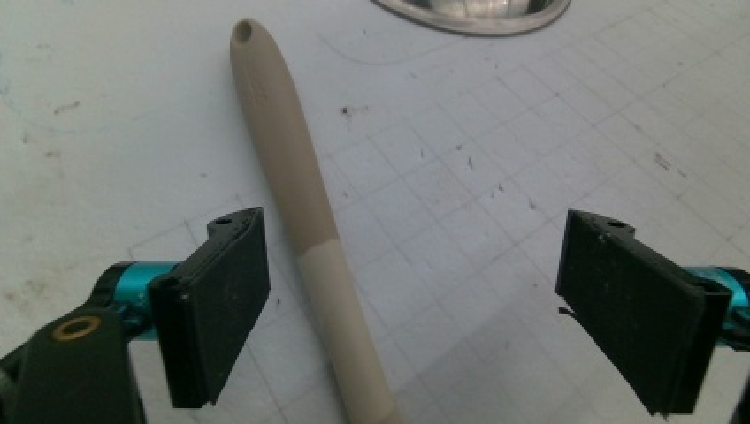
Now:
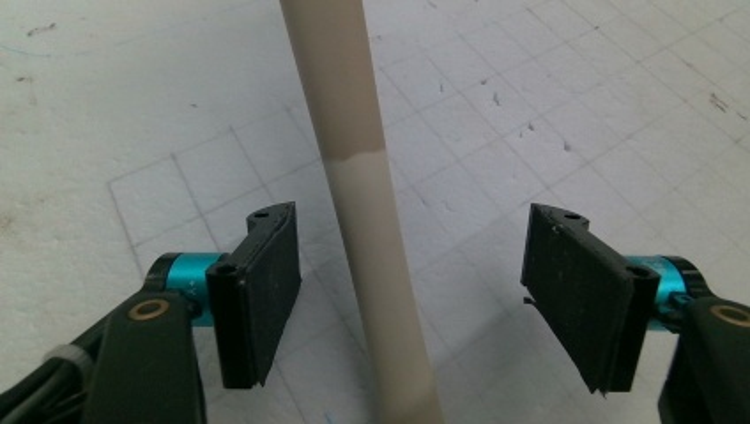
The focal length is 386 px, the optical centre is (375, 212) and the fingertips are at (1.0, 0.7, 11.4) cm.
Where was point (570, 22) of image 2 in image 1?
[534, 89]
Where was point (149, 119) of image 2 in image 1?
[164, 189]
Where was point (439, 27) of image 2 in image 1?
[420, 96]
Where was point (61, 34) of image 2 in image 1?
[84, 111]
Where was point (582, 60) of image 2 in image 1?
[545, 125]
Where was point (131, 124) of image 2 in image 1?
[148, 194]
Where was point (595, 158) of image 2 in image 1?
[556, 215]
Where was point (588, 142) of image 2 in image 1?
[550, 200]
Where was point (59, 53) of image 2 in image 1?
[82, 129]
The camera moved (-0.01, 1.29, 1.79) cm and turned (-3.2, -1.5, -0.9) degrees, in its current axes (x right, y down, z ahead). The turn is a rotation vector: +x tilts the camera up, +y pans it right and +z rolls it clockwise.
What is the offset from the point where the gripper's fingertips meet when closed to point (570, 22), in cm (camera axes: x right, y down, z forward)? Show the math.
Same point in image 1: (534, 89)
Lens distortion: small
Corrected for the turn = (534, 89) rotated by (3.2, 1.5, 0.9) degrees = (551, 66)
Disparity in y = 66 − 22 = 44 px
Pixels from centre = 66 − 212 = -146 px
Depth = (focal length × move down − pixels from centre × move ahead) / disparity = (386 × 1.29 − (-146) × 1.79) / 44 = (497.94 − (-261.34)) / 44 = 759.28 / 44 = 17.3 cm
Right of the camera ≈ 8.9 cm
Down from the camera ≈ -8.7 cm
From the fingertips = (right, down, depth) − fingertips = (8.9, -8.7, 17.3) − (1.0, 0.7, 11.4) = (7.9, -9.4, 5.9) cm
Between the fingers? no
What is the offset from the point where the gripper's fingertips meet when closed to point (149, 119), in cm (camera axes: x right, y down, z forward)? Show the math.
Same point in image 1: (164, 189)
Lens distortion: small
Corrected for the turn = (164, 189) rotated by (3.2, 1.5, 0.9) degrees = (176, 165)
Disparity in y = 165 − 119 = 46 px
Pixels from centre = 165 − 212 = -47 px
Depth = (focal length × move down − pixels from centre × move ahead) / disparity = (386 × 1.29 − (-47) × 1.79) / 46 = (497.94 − (-84.13)) / 46 = 582.07 / 46 = 12.7 cm
Right of the camera = (x − centre x) × depth / focal length = (149 − 375) × 12.7 / 386 = -7.4 cm
Down from the camera = (y − centre y) × depth / focal length = (119 − 212) × 12.7 / 386 = -3.1 cm
From the fingertips = (right, down, depth) − fingertips = (-7.4, -3.1, 12.7) − (1.0, 0.7, 11.4) = (-8.4, -3.8, 1.3) cm
Between the fingers? no
